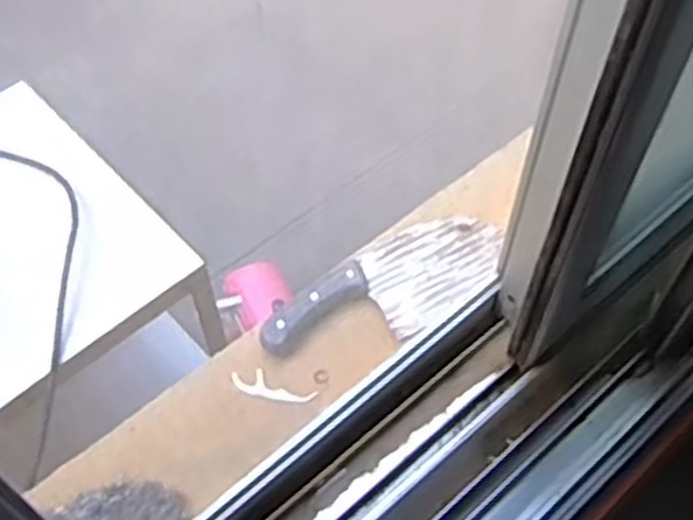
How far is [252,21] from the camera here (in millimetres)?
2350

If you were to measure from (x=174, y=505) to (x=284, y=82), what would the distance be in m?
1.715

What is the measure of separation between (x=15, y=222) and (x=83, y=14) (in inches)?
50.46

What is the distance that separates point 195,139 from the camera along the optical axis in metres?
2.072

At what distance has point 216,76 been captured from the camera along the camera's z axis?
220.4cm

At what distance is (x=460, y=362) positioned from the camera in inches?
27.86

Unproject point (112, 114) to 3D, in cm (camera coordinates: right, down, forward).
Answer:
(-54.5, -33.8, 205.1)

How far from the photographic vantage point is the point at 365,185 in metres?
1.917

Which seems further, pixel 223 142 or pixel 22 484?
pixel 223 142

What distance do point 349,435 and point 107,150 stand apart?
1.449m

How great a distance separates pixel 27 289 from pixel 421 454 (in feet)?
2.368

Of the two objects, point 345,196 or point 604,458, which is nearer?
point 604,458

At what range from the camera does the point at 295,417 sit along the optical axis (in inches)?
27.84

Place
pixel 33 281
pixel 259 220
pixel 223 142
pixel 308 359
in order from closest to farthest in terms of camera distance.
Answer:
1. pixel 308 359
2. pixel 33 281
3. pixel 259 220
4. pixel 223 142

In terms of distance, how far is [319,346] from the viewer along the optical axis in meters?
0.731

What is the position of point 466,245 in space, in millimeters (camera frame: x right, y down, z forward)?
(110, -13, 790)

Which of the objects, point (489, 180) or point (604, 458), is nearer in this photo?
point (604, 458)

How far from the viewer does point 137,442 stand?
683 mm

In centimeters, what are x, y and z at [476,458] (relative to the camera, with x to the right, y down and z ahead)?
(10.2, 15.6, 66.6)

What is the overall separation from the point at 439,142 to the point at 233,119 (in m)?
0.521

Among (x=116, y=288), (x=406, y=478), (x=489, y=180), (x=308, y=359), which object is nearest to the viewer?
(x=406, y=478)

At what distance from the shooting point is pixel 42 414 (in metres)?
0.920

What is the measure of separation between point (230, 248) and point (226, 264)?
4.0cm
